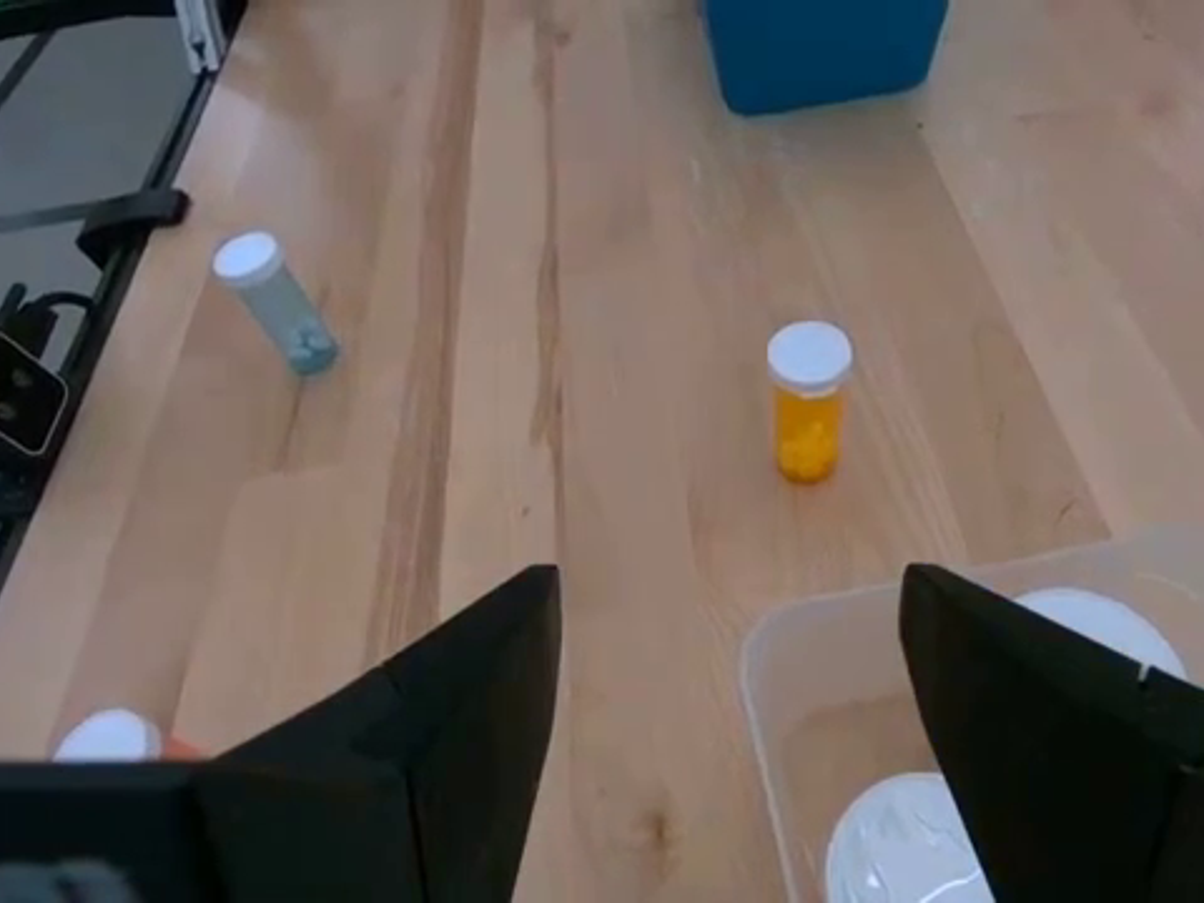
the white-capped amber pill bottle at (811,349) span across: 2.1 cm
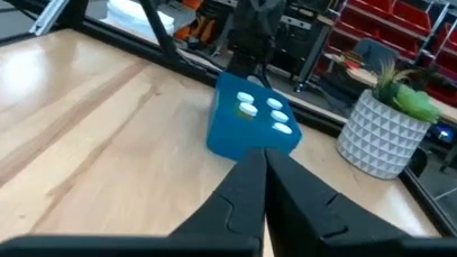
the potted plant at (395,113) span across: 12.3 cm
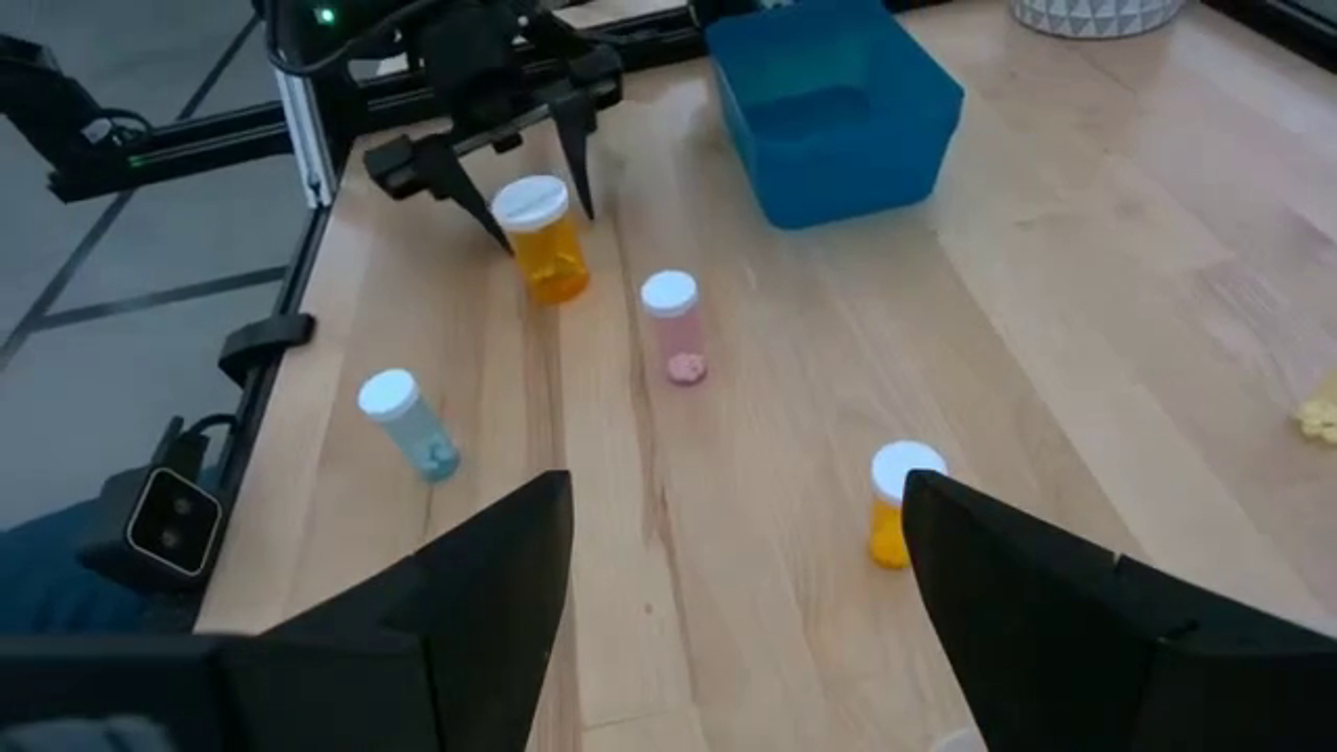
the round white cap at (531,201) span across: 4.5 cm
